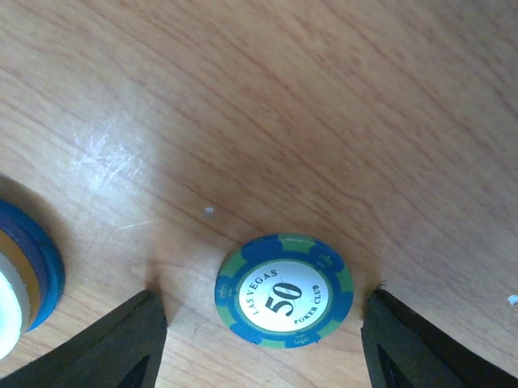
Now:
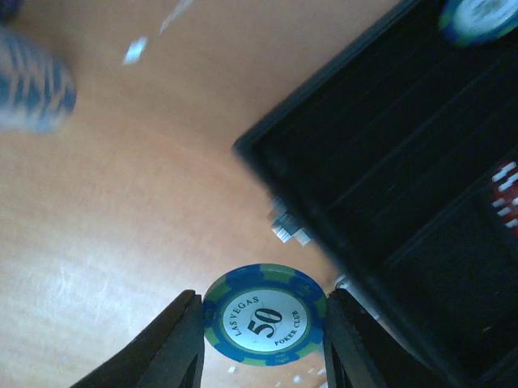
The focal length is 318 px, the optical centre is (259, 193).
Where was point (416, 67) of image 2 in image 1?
out of view
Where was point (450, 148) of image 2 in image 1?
out of view
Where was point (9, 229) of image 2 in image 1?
out of view
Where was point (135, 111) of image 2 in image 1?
out of view
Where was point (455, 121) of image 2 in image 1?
out of view
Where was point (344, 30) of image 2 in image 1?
out of view
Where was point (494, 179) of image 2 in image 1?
out of view
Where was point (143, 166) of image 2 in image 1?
out of view
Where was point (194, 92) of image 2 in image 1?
out of view
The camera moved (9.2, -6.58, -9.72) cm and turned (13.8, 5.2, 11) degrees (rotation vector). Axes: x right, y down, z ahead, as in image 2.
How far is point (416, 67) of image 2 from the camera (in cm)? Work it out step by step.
Match in image 1: out of view, so can't triangulate
Estimated depth ~ 16.7 cm
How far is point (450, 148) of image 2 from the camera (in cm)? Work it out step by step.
Match in image 1: out of view, so can't triangulate
Estimated depth ~ 17.4 cm
